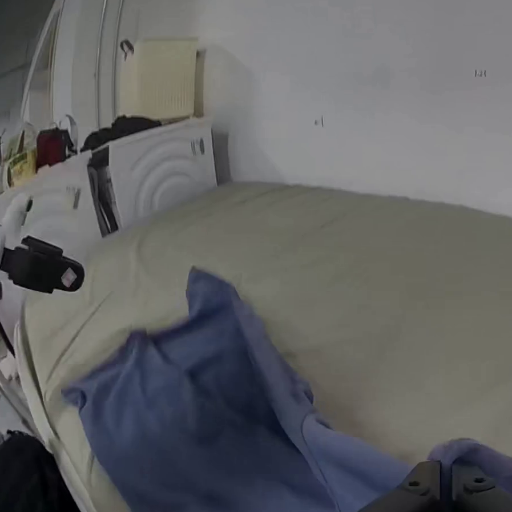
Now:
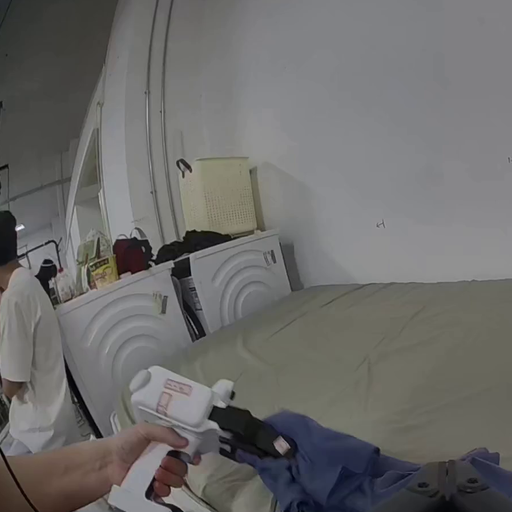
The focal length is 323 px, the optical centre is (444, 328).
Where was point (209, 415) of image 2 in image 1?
moved
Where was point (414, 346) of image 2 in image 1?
[298, 267]
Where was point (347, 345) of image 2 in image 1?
[232, 256]
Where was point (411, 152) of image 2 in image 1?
[368, 47]
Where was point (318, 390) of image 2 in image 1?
[179, 310]
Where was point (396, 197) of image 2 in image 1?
[341, 94]
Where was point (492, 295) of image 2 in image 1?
[415, 219]
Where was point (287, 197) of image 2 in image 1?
[230, 83]
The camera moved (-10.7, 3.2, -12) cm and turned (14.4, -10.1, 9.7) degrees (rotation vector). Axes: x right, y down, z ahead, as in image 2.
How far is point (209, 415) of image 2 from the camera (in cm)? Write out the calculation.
Same point in image 1: it moved, so can't triangulate
Estimated depth ≈ 31.2 cm
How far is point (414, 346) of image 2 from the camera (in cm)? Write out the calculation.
Same point in image 1: (298, 267)
Lens distortion: too large to triangulate
Estimated depth ≈ 73.6 cm
